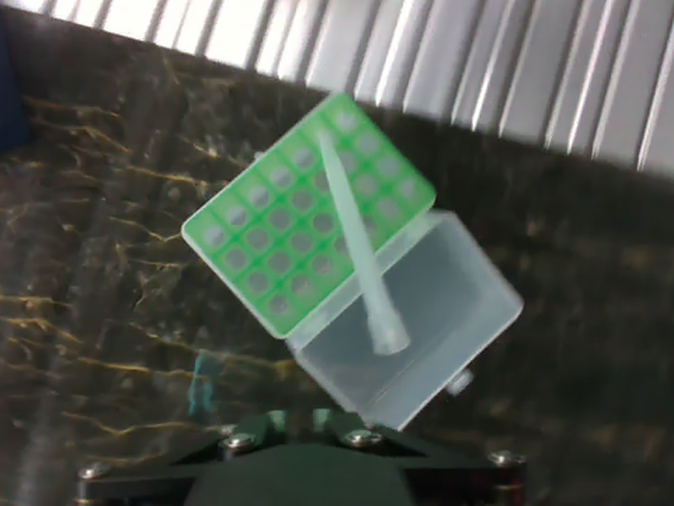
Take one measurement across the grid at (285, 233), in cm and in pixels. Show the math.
Actual span: about 12.2 cm
Endpoints: (227, 285), (389, 143)
Apparent span = sqrt((389 - 227)^2 + (285 - 143)^2) = 215 px
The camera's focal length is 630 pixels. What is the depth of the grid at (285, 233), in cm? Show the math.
Depth = focal length * actual span / apparent span = 630 * 12.2 / 215 = 35.7 cm
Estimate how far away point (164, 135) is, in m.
0.49
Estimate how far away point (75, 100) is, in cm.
48.3
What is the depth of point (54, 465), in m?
0.47
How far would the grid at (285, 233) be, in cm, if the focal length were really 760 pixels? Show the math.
Depth = focal length * actual span / apparent span = 760 * 12.2 / 215 = 43.1 cm
